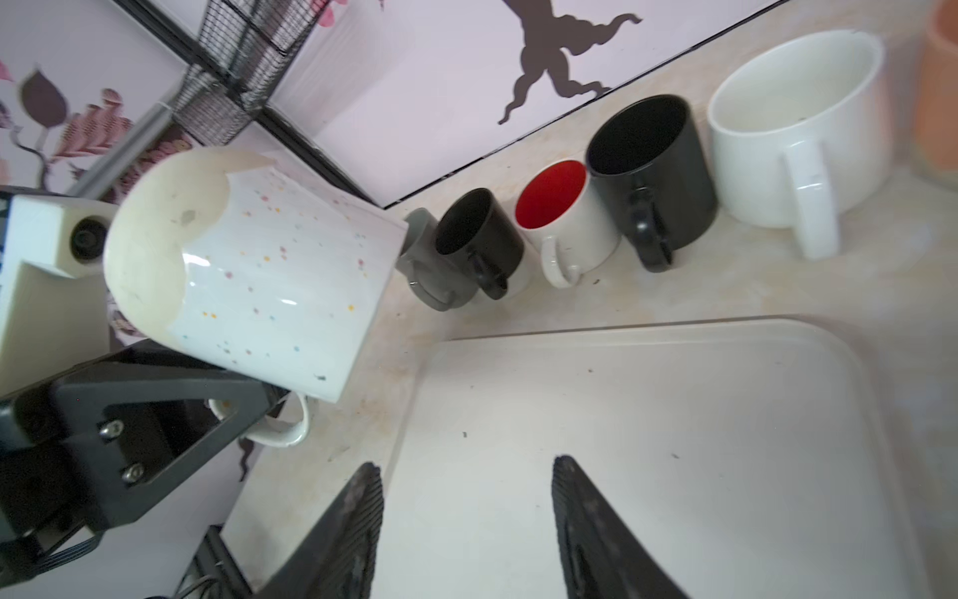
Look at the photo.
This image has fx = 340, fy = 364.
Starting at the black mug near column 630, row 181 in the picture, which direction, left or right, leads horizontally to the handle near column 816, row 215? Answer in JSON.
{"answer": "right"}

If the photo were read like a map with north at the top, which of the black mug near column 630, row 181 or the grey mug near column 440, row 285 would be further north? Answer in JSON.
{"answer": "the black mug"}

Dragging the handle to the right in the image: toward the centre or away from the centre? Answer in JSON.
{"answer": "away from the centre"}

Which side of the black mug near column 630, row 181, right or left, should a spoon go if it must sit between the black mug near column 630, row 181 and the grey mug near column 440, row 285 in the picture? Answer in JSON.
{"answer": "left"}

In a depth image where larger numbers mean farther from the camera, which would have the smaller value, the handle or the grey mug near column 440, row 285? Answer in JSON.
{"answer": "the handle"}

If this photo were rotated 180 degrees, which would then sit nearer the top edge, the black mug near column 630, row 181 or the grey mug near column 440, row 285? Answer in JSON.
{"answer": "the grey mug"}

